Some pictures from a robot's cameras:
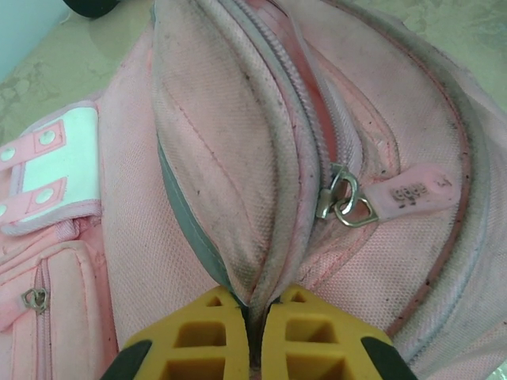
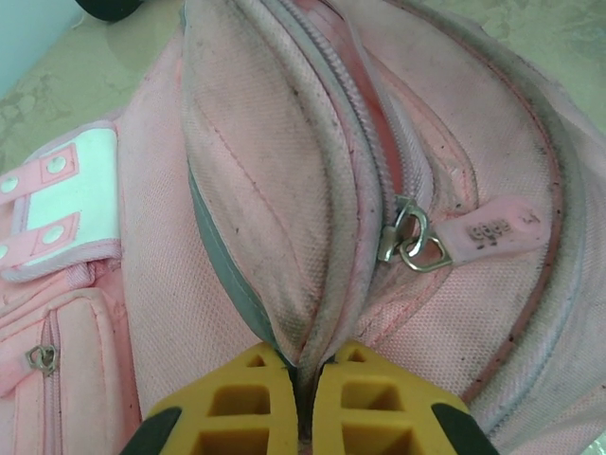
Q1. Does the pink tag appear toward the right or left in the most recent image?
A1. right

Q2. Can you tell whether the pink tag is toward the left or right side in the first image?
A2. right

